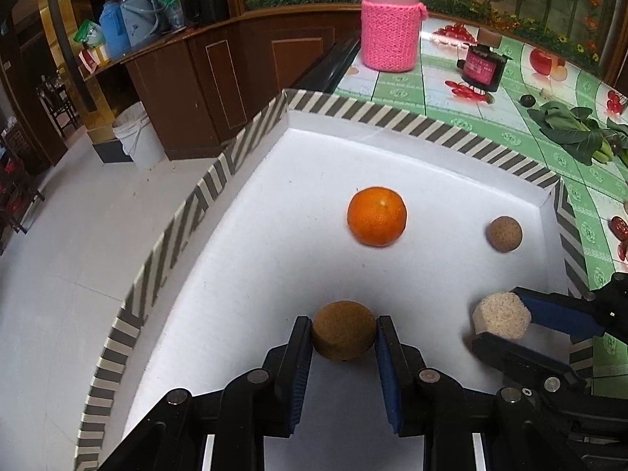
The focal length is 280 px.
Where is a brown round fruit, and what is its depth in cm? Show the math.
Position in the image: (342, 327)
Endpoints: (311, 330), (375, 330)
Size in the image = 375 - 311 = 64 px
Physical size: about 2.6 cm
Depth = focal length * physical size / size in the image = 280 * 2.6 / 64 = 11.4 cm
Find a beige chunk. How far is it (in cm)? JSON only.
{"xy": [500, 314], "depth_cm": 11.6}
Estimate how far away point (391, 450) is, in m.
0.100
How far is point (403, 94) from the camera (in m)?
0.268
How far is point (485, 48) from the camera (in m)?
0.251
